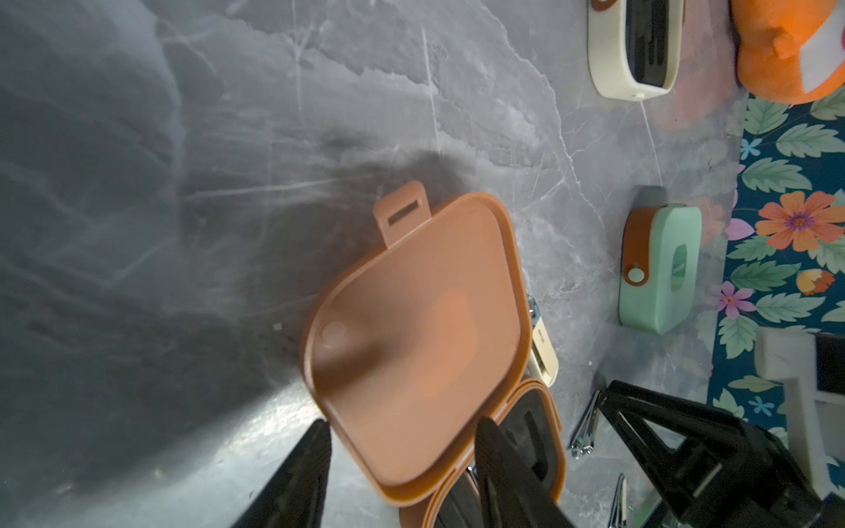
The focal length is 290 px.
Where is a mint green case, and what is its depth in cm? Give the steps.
Pixel: (655, 303)
Endpoints: (651, 332), (667, 205)
Span in the image = √((667 - 651)² + (332 - 205)²) = 128 px
True span ≈ 10.3 cm
Distance = focal length · true span / span in the image = 290 · 10.3 / 128 = 23.3 cm
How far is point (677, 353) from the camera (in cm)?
39.5
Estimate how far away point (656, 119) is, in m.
0.28
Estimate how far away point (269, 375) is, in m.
0.11
